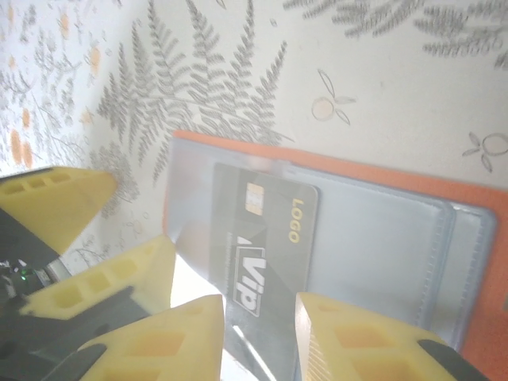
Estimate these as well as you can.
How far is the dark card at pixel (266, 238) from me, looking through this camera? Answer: 0.126 meters
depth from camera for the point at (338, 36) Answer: 0.104 meters
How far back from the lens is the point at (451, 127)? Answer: 0.087 meters
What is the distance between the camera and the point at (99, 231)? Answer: 0.238 meters
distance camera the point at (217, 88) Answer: 0.142 meters
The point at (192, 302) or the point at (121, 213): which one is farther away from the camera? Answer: The point at (121, 213)
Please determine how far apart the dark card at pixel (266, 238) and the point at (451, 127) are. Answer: 0.075 meters
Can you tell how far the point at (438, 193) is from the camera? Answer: 0.089 meters
